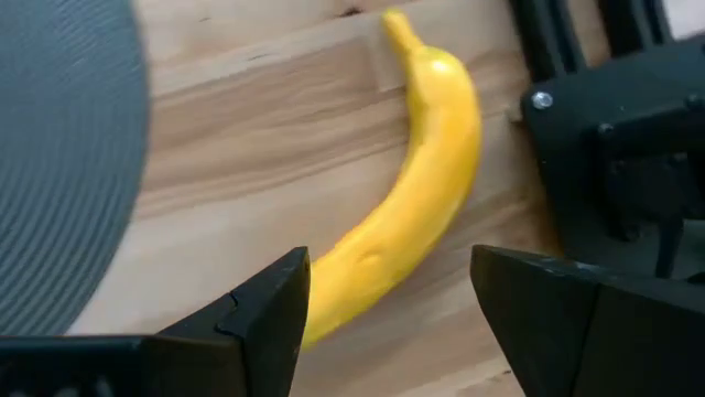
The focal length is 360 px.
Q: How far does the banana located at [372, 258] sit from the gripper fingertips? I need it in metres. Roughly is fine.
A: Approx. 0.06 metres
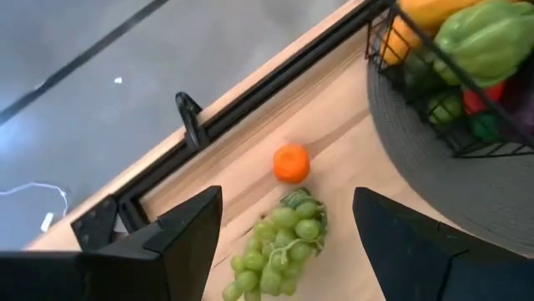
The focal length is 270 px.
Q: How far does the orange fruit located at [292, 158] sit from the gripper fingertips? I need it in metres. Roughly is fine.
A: Approx. 0.18 metres
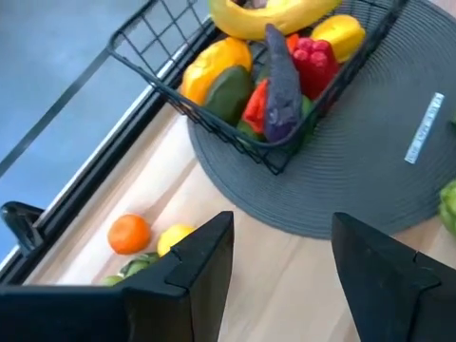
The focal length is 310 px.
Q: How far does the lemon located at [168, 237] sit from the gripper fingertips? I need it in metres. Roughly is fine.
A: Approx. 0.22 metres
